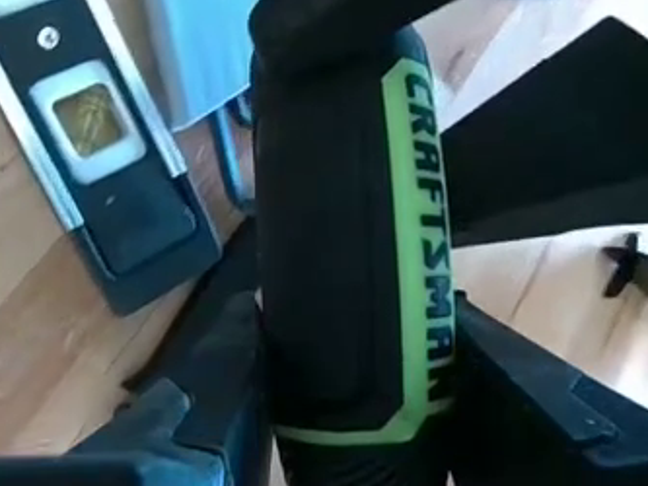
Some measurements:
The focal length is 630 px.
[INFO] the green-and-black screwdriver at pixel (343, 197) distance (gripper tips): 38 mm.
